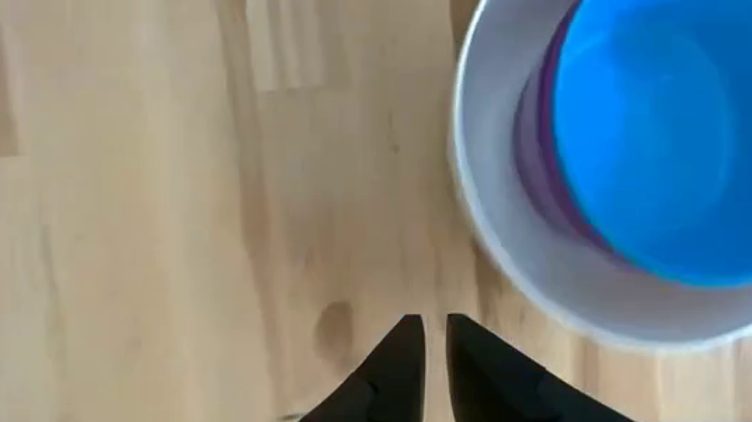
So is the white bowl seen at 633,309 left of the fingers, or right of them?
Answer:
Right
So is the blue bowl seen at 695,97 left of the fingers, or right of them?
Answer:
Right
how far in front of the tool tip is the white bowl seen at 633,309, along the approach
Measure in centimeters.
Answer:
Roughly 5.2 cm
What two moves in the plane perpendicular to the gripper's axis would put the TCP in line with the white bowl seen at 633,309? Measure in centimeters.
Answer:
Right by 7.8 cm; down by 2.1 cm
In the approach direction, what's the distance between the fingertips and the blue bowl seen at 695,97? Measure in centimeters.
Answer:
Roughly 9.7 cm
